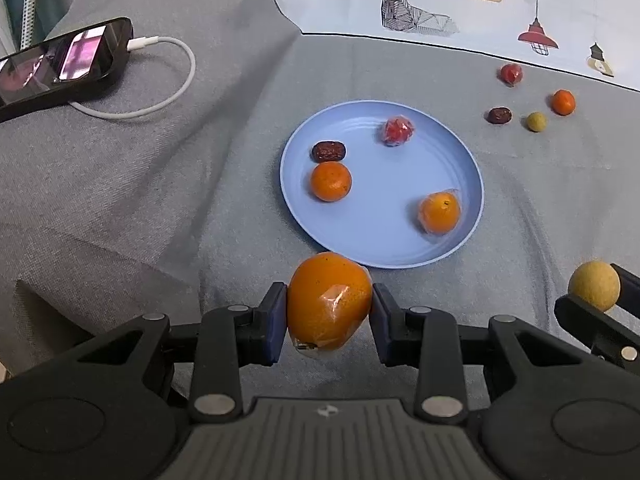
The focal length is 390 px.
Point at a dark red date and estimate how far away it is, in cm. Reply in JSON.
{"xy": [327, 151], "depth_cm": 38.4}
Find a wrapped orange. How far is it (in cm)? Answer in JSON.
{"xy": [440, 211], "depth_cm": 33.7}
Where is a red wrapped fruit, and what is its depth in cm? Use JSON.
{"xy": [396, 130], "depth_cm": 39.7}
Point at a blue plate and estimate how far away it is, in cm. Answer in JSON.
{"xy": [444, 158], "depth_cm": 40.2}
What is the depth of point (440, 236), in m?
0.351
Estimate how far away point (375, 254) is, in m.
0.340
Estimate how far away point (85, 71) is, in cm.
20.9
